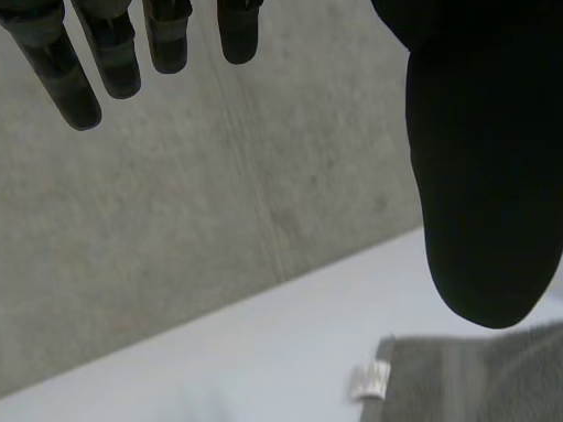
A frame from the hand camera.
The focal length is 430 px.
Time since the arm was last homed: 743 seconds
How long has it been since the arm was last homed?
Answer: 743 seconds
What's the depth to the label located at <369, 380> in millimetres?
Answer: 426 millimeters
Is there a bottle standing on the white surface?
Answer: No, there is no bottle in view.
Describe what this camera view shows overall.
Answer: Dark gripper fingers reach in from the top of the view, with a wide dark piece on the right. Below them a white surface crosses the picture, with a large grey area beyond it. A grey cloth with a small white tag lies at the lower right.
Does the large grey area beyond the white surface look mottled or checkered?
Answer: Mottled
